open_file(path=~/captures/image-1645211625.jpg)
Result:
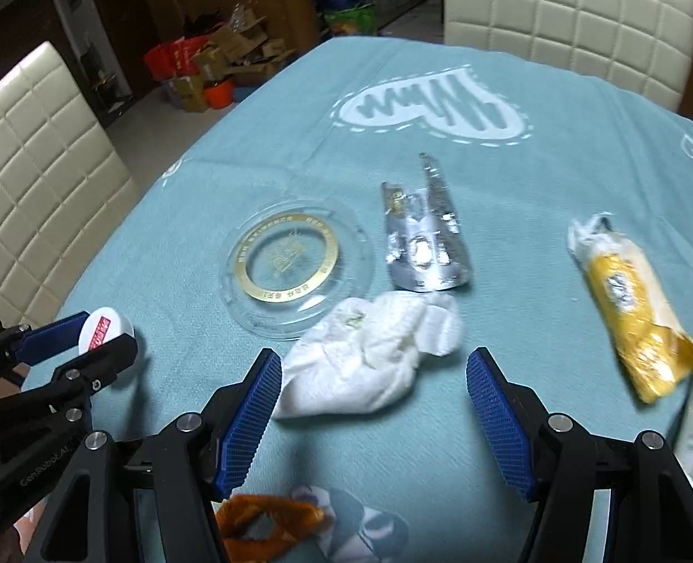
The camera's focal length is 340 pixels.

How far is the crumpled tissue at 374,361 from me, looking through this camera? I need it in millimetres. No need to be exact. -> The camera is separated from the crumpled tissue at 374,361 by 126 mm.
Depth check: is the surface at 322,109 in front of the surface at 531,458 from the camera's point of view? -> No.
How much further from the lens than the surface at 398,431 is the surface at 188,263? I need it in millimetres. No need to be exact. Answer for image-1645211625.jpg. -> The difference in camera distance, the surface at 188,263 minus the surface at 398,431, is 70 mm.
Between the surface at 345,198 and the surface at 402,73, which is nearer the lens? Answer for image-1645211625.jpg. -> Between the surface at 402,73 and the surface at 345,198, the one that comes first in depth is the surface at 345,198.
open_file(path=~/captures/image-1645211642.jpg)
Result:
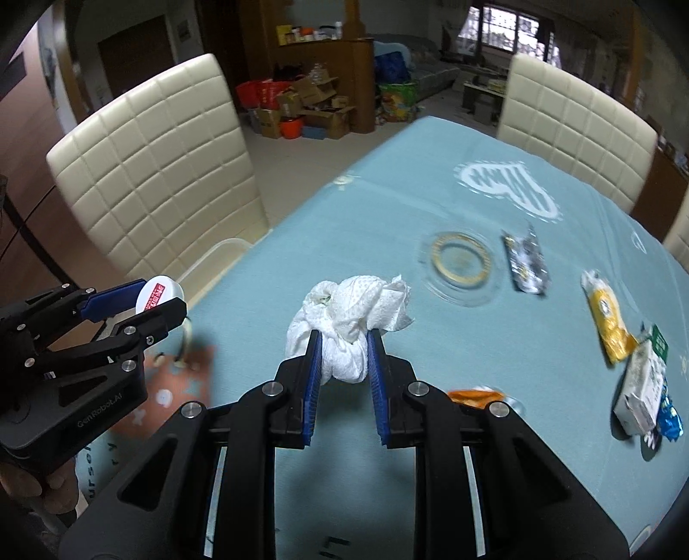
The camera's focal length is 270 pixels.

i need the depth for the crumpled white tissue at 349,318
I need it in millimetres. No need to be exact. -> Along the camera's viewing axis, the crumpled white tissue at 349,318 is 117 mm out.
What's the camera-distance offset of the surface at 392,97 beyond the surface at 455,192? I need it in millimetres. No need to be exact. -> The front-to-back separation from the surface at 455,192 back to the surface at 392,97 is 1734 mm.
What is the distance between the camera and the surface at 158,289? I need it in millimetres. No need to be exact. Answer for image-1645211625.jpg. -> From the lens, the surface at 158,289 is about 196 mm away.
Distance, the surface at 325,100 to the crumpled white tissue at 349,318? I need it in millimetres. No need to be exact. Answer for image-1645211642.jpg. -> The estimated distance from the crumpled white tissue at 349,318 to the surface at 325,100 is 2260 mm.
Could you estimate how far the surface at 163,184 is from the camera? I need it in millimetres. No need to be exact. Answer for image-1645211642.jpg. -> The distance from the camera to the surface at 163,184 is 417 mm.
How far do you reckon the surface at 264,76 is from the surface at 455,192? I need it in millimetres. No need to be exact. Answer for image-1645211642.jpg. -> A straight line from the surface at 264,76 to the surface at 455,192 would be 2567 mm long.
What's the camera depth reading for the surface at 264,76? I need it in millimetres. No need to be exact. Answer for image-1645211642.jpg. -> The distance between the lens and the surface at 264,76 is 1908 mm.
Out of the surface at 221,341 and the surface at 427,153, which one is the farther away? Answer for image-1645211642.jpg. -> Between the surface at 221,341 and the surface at 427,153, the one lying at greater depth is the surface at 427,153.
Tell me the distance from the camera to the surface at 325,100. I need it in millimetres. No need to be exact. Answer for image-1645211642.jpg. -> The depth of the surface at 325,100 is 1832 mm.
